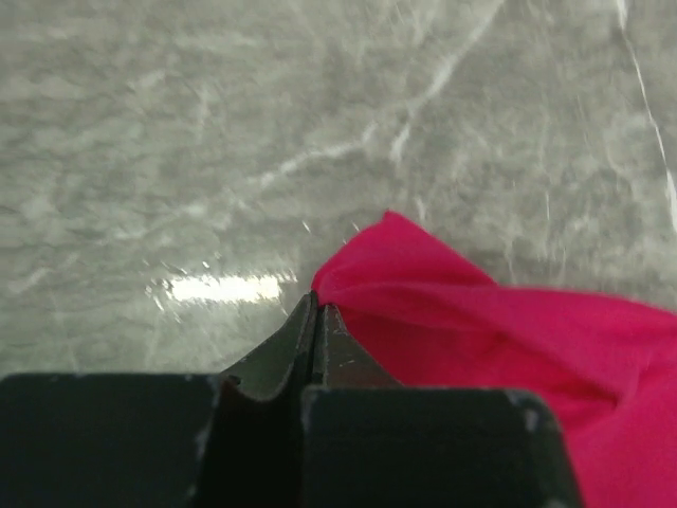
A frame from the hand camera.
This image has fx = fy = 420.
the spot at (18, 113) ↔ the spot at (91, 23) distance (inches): 2
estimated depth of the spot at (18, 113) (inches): 7
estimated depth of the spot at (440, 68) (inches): 8
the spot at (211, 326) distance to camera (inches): 7
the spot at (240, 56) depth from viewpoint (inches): 8
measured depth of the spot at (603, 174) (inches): 8
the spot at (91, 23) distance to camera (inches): 8
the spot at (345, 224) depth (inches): 8
